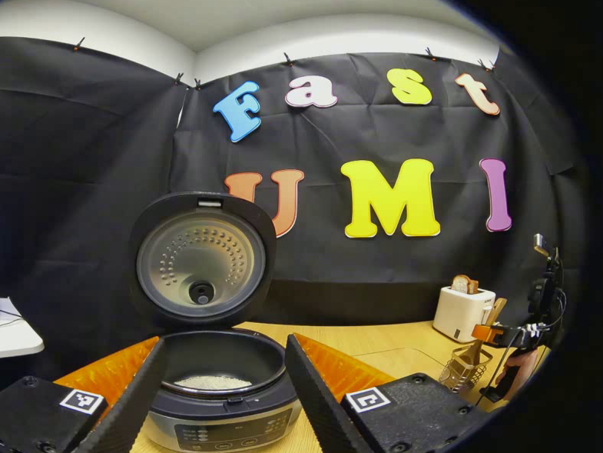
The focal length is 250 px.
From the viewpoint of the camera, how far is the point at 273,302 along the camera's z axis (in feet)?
2.670

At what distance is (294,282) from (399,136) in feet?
2.236

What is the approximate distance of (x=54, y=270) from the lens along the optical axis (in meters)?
0.497

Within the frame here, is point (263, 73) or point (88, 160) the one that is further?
point (263, 73)

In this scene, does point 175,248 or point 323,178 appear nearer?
point 175,248

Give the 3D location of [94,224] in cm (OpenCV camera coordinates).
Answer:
(-74.0, -1.9, 64.7)

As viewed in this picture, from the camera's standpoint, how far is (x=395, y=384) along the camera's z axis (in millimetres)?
73

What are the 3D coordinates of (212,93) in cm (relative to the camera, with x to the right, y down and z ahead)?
(-40.3, -79.8, 103.5)

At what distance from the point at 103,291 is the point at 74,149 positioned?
63.3 cm

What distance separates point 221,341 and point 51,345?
78.4cm

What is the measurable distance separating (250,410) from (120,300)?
0.876 metres

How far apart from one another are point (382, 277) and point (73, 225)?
3.573 feet

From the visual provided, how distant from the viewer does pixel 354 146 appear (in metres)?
0.806

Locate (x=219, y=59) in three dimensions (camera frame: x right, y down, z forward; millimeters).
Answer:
(-448, -1333, 1256)

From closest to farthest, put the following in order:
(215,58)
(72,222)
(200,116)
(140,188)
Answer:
(72,222) < (140,188) < (200,116) < (215,58)

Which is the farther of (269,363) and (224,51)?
(224,51)

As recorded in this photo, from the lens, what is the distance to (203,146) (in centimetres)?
99.4

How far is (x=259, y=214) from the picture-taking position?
319mm

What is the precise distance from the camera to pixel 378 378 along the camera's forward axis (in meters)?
0.088

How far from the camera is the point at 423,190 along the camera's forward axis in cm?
72.8

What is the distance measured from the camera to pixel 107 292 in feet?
2.198

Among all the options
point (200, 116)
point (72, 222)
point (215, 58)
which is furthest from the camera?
point (215, 58)

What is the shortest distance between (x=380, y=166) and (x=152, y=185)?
3.015ft
